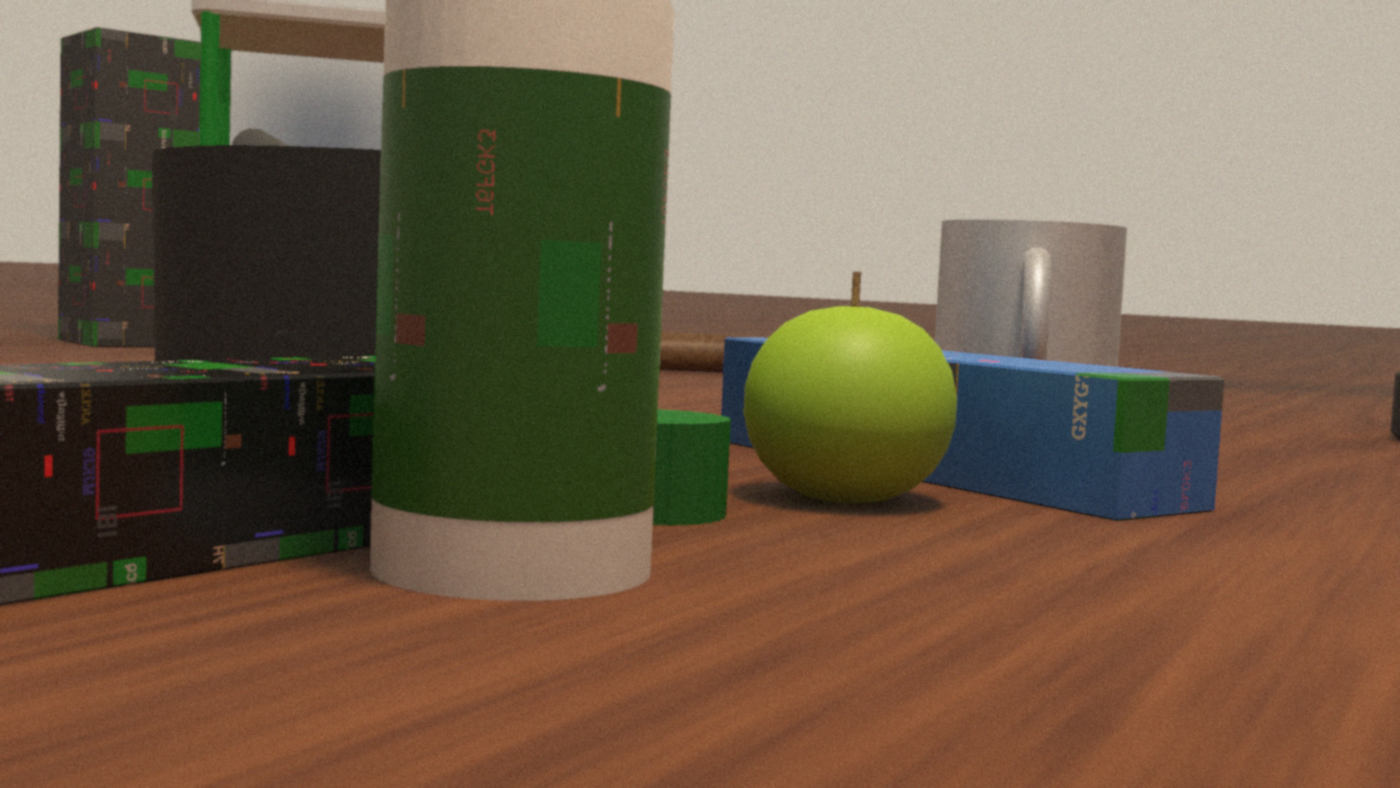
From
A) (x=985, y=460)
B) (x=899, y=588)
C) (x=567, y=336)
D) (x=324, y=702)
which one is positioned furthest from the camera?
(x=985, y=460)

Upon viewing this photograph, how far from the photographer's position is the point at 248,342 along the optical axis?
16.80 inches

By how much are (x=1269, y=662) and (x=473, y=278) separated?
15.9 centimetres

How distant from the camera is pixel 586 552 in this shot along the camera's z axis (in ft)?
0.910

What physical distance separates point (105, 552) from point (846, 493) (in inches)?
7.84

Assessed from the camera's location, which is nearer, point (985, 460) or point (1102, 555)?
point (1102, 555)

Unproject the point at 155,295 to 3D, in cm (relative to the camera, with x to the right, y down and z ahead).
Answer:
(-17.7, -3.2, 46.7)

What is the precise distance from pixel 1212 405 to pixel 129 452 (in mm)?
299

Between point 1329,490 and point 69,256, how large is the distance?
0.791 metres

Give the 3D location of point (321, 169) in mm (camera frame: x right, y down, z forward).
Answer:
(-109, -65, 415)

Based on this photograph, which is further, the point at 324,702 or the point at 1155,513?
the point at 1155,513

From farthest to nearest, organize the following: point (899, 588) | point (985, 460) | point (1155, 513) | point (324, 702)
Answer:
point (985, 460) > point (1155, 513) > point (899, 588) > point (324, 702)

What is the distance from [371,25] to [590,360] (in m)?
2.130

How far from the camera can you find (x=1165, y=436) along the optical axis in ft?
1.343

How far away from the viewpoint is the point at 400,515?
279 mm

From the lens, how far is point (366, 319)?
420 mm

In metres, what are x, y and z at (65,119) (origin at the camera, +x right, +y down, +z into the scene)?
(-0.420, -0.182, 0.951)

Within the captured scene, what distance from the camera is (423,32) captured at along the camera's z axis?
26.9cm

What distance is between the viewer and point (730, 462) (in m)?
0.491

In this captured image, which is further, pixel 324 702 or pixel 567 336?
pixel 567 336

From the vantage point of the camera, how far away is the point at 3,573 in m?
0.250

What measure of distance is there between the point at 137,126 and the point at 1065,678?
0.837 metres

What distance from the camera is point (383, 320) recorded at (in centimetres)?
28.3
